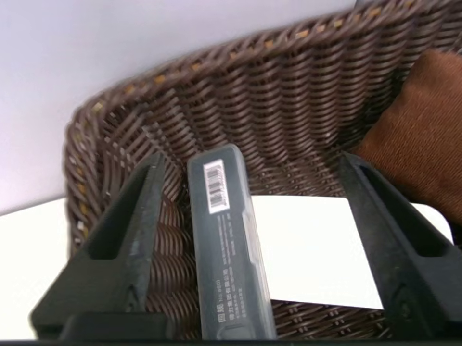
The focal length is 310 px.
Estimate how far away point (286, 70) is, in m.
0.175
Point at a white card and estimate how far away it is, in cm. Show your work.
Pixel: (313, 250)
Endpoints: (306, 196), (326, 303)
Size in pixels = √((326 − 306)² + (303 − 196)²) = 109 px
True size ≈ 5.9 cm
Depth = focal length × true size / size in pixels = 310 × 5.9 / 109 = 16.8 cm
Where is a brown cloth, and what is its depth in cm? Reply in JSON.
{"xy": [457, 144], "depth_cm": 16.3}
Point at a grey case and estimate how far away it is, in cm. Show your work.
Pixel: (226, 250)
Endpoints: (195, 250), (258, 240)
Size in pixels = √((258 − 195)² + (250 − 240)²) = 64 px
True size ≈ 3.5 cm
Depth = focal length × true size / size in pixels = 310 × 3.5 / 64 = 17.0 cm
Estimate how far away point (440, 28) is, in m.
0.183
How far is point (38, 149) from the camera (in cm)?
20.5
